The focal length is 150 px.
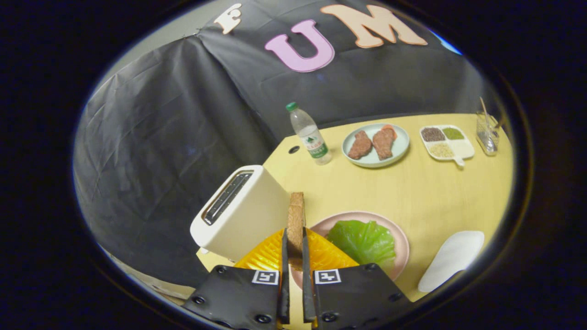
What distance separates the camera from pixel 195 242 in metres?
0.577

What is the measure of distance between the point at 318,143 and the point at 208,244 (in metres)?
0.392

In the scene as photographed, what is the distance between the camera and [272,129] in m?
0.891

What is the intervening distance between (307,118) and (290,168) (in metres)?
0.223

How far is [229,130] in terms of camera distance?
75.0cm

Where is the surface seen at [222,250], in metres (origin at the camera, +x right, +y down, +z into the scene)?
(-0.135, 0.166, 0.211)

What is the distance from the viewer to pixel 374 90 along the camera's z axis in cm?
47.4

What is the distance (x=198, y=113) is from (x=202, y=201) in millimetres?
527

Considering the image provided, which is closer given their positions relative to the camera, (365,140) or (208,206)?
(208,206)

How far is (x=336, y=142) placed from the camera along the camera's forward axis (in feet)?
1.696

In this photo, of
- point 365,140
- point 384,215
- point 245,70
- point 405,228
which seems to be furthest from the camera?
point 245,70

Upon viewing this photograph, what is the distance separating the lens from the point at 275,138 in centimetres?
93.9

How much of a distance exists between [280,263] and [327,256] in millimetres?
34

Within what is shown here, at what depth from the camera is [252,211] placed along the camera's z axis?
260 mm

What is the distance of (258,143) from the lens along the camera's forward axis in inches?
34.37

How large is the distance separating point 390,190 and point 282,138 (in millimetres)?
750

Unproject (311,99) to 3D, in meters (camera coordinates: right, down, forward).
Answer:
(0.066, -0.394, 0.650)

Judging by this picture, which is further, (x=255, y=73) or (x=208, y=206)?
(x=255, y=73)

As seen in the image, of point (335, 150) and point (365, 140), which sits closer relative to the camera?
point (365, 140)

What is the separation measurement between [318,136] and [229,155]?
547 mm

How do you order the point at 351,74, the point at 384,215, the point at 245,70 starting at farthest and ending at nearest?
1. the point at 245,70
2. the point at 351,74
3. the point at 384,215

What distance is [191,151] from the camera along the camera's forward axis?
23.93 inches

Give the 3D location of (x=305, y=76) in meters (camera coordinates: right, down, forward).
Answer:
(0.038, -0.500, 0.563)
